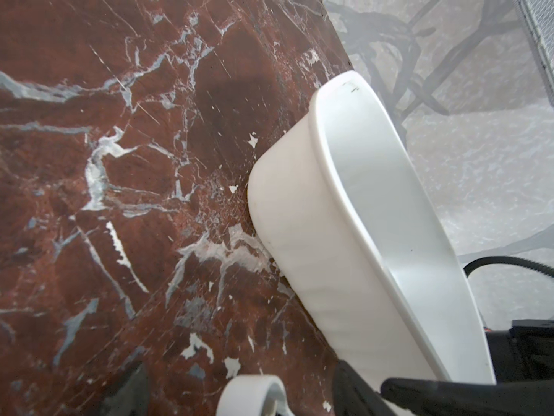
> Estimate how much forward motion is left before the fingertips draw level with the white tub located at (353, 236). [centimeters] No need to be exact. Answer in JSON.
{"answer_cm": 4}
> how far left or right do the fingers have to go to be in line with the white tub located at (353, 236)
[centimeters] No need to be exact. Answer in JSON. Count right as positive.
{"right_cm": 5}
